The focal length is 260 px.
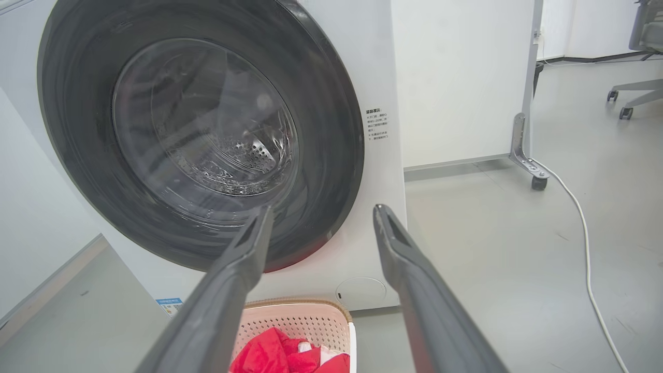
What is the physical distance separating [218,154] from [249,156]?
0.189 feet

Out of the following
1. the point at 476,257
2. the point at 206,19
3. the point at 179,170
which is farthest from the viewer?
the point at 476,257

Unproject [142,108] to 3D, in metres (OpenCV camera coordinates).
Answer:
(-0.309, -0.158, 0.405)

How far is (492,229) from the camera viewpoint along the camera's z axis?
793mm

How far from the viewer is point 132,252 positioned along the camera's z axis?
20.73 inches

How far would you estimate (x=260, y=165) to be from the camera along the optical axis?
1.521 feet

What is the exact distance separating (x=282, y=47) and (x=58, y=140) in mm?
386

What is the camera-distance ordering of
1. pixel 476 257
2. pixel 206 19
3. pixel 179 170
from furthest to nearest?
pixel 476 257, pixel 179 170, pixel 206 19

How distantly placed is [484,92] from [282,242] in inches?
35.92

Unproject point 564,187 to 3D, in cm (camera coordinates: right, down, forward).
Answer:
(82.2, -6.7, 88.6)

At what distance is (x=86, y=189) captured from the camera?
43.1 centimetres

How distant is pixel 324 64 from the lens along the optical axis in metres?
0.326

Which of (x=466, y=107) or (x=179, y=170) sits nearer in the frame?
(x=179, y=170)

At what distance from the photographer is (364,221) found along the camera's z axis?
475 mm

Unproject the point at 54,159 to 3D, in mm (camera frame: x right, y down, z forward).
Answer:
(-483, -80, 420)

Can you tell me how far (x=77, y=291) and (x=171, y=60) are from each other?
3.570 feet

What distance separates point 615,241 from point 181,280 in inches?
42.79

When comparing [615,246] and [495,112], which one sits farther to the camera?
[495,112]

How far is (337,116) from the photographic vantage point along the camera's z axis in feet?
1.182

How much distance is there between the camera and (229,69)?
364 millimetres

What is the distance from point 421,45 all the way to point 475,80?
0.228 m

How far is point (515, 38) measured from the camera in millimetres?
822

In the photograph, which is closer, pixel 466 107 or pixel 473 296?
pixel 473 296
